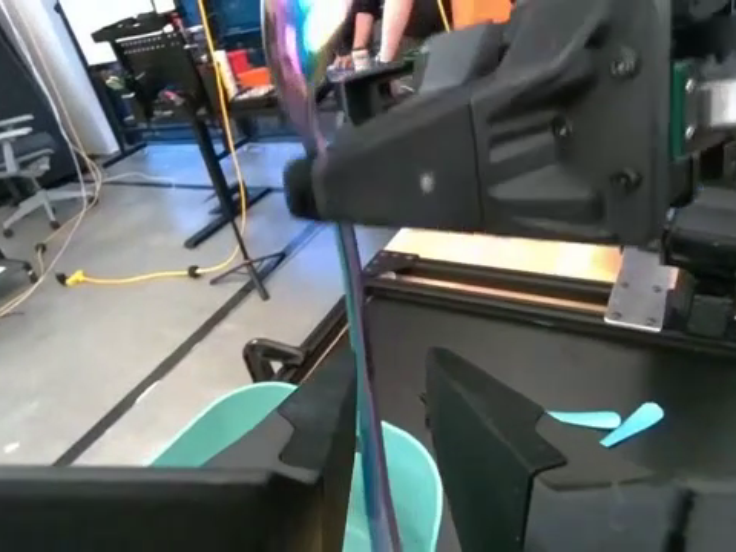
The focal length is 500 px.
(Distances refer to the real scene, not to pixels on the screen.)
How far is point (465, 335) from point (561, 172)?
1.468 feet

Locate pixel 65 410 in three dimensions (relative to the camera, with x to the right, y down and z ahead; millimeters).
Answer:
(-1158, 513, 1821)

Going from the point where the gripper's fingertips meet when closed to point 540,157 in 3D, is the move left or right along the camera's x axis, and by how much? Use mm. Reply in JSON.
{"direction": "right", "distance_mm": 34}

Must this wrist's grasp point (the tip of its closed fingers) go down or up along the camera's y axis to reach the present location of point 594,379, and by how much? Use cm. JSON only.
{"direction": "down", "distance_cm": 7.6}

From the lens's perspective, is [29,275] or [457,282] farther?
[29,275]

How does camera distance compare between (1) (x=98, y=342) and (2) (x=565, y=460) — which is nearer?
(2) (x=565, y=460)

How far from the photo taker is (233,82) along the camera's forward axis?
84.66 inches

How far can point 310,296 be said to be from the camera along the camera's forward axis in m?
2.177

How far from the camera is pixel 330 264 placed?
7.785 ft

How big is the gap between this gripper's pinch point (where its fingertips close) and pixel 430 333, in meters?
0.460

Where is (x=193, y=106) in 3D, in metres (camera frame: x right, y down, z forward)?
(-0.749, -0.728, 2.095)

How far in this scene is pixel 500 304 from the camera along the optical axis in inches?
22.26

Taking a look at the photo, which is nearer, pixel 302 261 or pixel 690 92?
pixel 690 92

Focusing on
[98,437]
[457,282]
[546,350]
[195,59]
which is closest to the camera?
[546,350]

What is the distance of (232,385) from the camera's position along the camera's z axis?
5.839ft

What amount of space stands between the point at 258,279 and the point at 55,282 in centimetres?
132.2

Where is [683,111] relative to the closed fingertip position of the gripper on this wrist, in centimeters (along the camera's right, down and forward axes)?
(6.5, -5.6, 0.2)

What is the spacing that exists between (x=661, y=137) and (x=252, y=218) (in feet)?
9.704

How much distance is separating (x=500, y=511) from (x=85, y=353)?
2.416 metres

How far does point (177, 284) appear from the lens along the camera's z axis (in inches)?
96.95

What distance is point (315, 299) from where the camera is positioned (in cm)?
214.6

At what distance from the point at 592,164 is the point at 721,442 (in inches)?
15.45

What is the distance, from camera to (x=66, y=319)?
7.774 ft

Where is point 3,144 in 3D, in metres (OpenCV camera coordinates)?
(-2.481, -0.894, 3.233)

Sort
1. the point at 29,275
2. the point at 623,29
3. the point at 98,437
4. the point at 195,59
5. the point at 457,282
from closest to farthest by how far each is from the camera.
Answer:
1. the point at 623,29
2. the point at 457,282
3. the point at 98,437
4. the point at 195,59
5. the point at 29,275

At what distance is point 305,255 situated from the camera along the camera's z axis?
2.485 metres

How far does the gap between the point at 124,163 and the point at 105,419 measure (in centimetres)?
330.7
